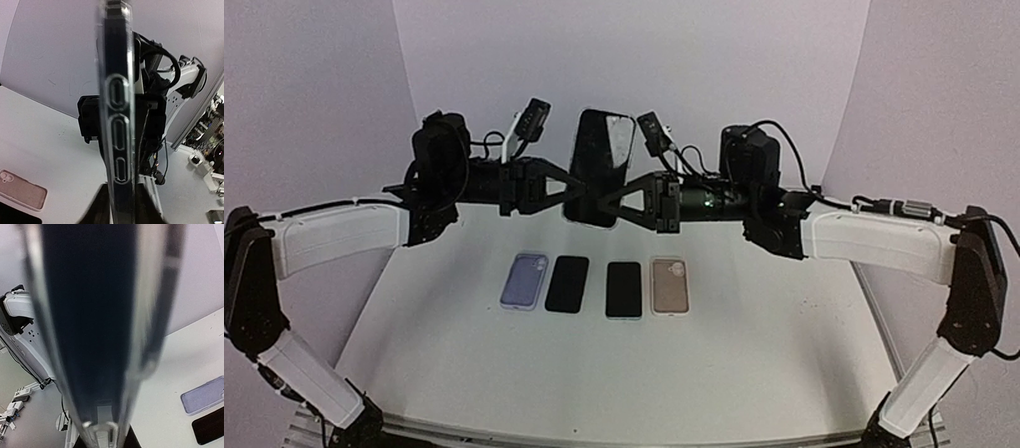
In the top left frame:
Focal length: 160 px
You're looking through the wrist camera. How would you move to aim straight at the beige case at (x=18, y=196)? A rough figure will do. Answer: Left by 27 centimeters, down by 24 centimeters.
I need the offset from my fingertips to the cased phone at (x=116, y=116) along my own left/right, up/down and forward/back axes. A rough figure will do. Answer: Left by 0 centimeters, up by 6 centimeters, back by 0 centimeters.
Along the gripper's pointing direction, how far is the fingertip plane from the beige case at (x=18, y=196)? A rough figure will do. Answer: About 12 centimeters.
